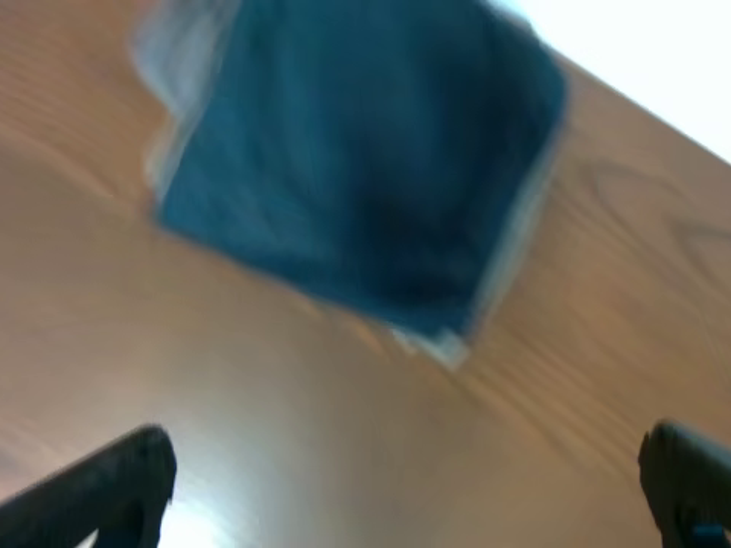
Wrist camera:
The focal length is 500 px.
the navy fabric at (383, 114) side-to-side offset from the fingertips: 1.9 centimetres left.
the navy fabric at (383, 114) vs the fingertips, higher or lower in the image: Higher.
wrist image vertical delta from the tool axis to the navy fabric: 1.8 centimetres up.
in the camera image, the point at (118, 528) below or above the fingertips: Below.
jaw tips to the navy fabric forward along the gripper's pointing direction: 30.9 centimetres.
